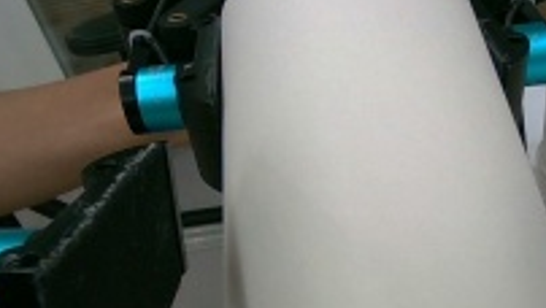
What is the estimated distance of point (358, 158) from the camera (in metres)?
0.092

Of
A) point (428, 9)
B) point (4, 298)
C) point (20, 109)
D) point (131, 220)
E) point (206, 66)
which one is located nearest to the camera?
point (4, 298)

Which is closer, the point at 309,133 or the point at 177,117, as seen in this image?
the point at 309,133

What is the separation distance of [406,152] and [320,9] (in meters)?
0.033

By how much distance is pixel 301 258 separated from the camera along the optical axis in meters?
0.089

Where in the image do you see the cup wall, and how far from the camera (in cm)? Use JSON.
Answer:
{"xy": [390, 236], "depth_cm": 8.5}

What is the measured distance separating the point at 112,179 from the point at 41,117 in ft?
0.872

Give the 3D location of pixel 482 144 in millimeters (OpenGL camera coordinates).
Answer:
(35, 2, -95)

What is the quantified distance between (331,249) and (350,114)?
2.3cm

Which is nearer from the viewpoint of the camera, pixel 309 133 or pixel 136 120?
pixel 309 133

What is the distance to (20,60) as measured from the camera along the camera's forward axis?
276.4 centimetres

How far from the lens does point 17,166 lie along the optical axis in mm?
337

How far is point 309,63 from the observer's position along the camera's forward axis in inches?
4.10

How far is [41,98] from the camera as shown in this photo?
338 millimetres

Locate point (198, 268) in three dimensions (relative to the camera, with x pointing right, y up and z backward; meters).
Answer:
(-0.186, -0.297, -1.539)

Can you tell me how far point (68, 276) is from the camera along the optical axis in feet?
0.234

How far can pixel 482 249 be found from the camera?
8.3 cm

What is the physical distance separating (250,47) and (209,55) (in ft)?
0.072
